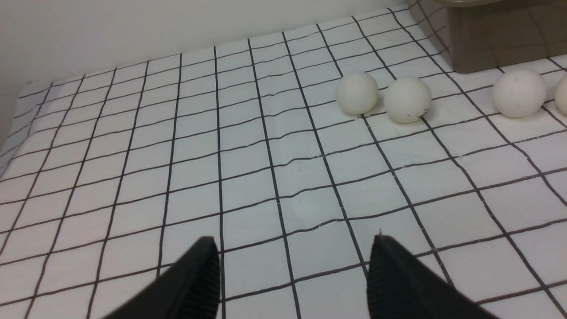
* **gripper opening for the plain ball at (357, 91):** 0.041 meters
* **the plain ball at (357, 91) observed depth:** 0.372 meters
